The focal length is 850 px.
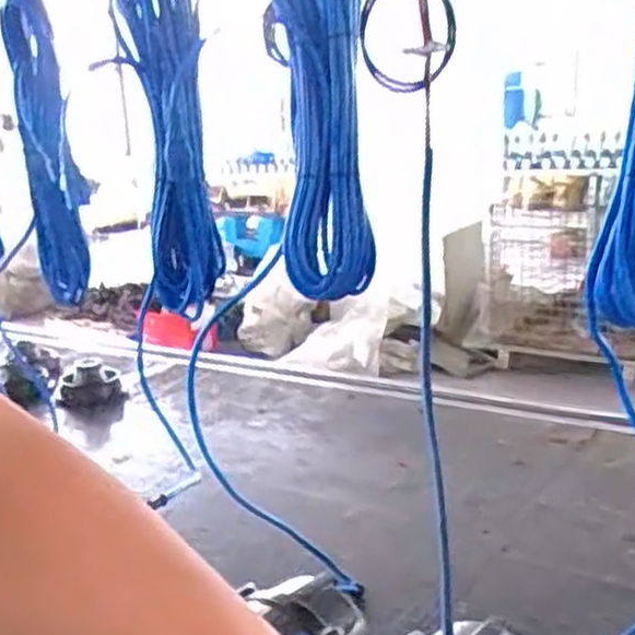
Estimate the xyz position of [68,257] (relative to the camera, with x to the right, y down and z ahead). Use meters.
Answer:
(-0.313, -0.073, 1.082)

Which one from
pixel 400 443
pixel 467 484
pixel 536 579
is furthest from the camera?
pixel 400 443

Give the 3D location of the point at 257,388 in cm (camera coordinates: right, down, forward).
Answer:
(-12.1, 14.6, 171.1)

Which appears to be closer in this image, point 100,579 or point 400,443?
point 100,579

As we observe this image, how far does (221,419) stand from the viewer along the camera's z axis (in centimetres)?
154.0

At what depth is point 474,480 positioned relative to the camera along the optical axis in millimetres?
1241

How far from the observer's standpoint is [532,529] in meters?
1.074

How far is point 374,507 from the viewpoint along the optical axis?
1.154m

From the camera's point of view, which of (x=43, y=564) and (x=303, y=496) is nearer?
(x=43, y=564)

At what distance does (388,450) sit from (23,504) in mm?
1035

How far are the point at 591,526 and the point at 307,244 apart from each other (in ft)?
1.757

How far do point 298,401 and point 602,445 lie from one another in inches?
22.01

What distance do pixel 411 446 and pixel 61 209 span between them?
64.1 centimetres

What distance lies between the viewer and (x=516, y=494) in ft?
3.873

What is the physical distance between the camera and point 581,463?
4.192 ft

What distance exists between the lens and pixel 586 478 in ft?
4.015

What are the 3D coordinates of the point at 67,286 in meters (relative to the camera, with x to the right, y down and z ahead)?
(-0.327, -0.038, 1.120)

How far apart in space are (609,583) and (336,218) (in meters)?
0.504

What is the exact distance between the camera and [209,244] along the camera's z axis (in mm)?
963

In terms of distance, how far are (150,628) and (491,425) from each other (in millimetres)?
1162

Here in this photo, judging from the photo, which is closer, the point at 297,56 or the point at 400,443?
the point at 297,56

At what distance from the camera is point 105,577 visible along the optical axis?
342 millimetres

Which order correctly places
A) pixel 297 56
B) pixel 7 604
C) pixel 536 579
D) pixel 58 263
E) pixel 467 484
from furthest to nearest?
pixel 467 484
pixel 58 263
pixel 536 579
pixel 297 56
pixel 7 604
